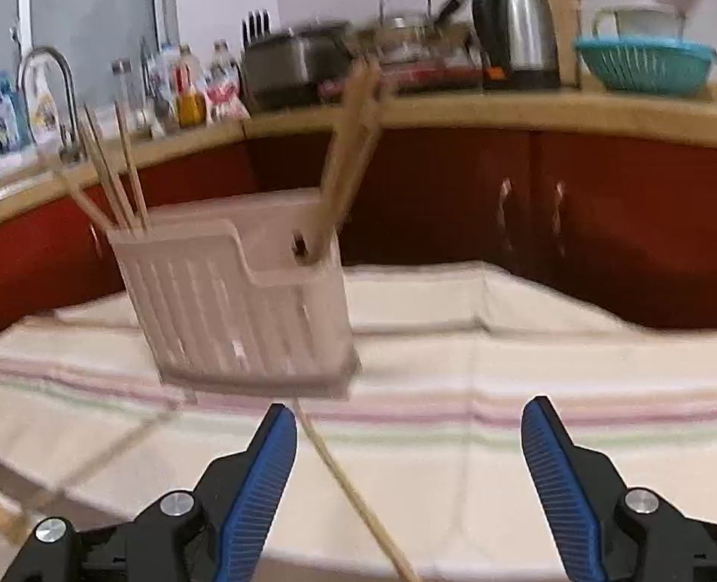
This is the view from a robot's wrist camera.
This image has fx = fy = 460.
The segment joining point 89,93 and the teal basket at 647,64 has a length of 1.648 m.
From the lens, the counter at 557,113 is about 0.517 m away.
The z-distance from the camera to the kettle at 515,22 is 0.652 m.
